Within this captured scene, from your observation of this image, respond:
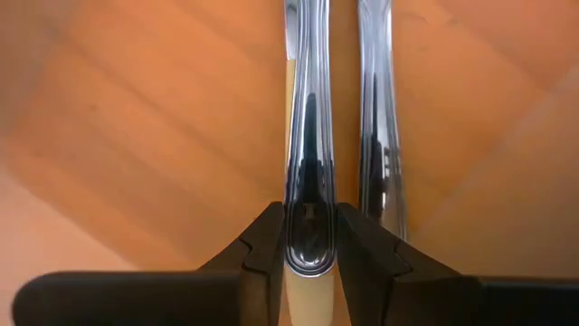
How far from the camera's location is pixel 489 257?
0.395ft

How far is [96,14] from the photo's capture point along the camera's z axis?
113 millimetres

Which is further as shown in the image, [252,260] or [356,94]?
[356,94]

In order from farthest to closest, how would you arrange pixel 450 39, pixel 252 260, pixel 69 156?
pixel 69 156, pixel 450 39, pixel 252 260

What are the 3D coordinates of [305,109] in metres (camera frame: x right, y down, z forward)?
(0.007, -0.020, 0.105)

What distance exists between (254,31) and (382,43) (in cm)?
4.7

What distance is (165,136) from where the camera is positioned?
0.398ft

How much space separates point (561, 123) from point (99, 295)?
0.15m

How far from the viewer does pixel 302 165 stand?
0.11 metres

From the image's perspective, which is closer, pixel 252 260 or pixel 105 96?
pixel 252 260

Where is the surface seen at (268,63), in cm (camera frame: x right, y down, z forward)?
(-0.7, -3.8, 11.2)

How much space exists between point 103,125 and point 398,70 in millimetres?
121

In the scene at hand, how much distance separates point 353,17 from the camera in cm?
10.6

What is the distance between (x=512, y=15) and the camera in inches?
4.03

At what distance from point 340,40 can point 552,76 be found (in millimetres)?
76

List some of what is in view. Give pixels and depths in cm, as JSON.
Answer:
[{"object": "silver table knife", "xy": [309, 172], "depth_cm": 10.6}]

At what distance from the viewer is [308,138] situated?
105 mm

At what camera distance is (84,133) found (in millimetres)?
124
